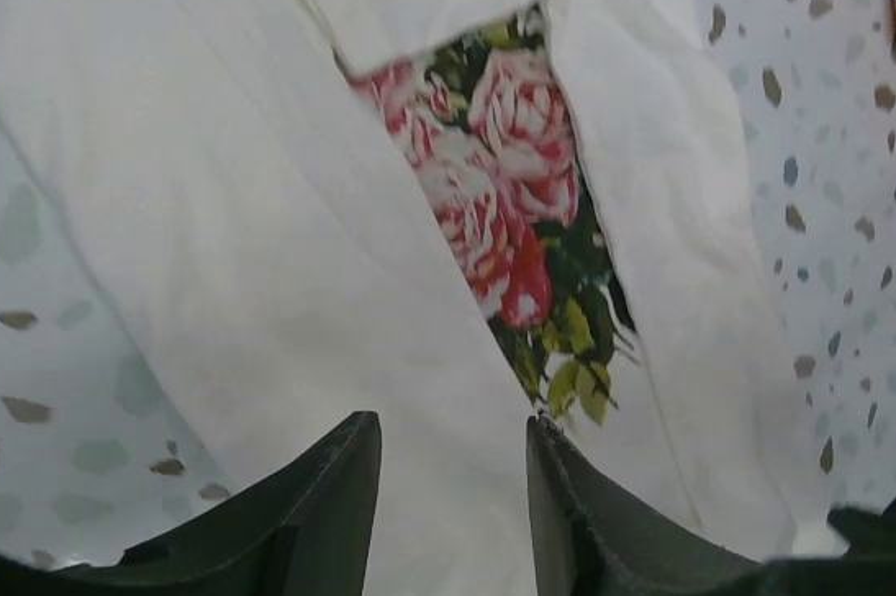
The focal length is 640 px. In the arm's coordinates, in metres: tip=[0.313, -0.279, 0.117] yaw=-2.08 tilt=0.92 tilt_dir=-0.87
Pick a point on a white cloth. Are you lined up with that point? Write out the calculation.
White cloth: at (249, 218)
Where the gripper would land if lowered vertically: (349, 387)
Gap right in the picture ≈ -0.036 m
Gap up in the picture ≈ 0.060 m
Picture right, in the arm's axes = (cos(yaw), sin(yaw)) = (cos(-2.08), sin(-2.08)) = (-0.487, -0.873)
Picture up, in the arm's axes = (-sin(yaw), cos(yaw)) = (0.873, -0.487)
Move = gap right * picture right + gap up * picture up = -0.036 * (-0.487, -0.873) + 0.060 * (0.873, -0.487) = (0.070, 0.002) m
Goal = tip + move = (0.313, -0.279) + (0.070, 0.002) = (0.383, -0.277) m
Length of the move = sqrt(0.070^2 + 0.002^2) = 0.070 m
Lined up (within 0.02 m)? 0.070 >= 0.02, so no
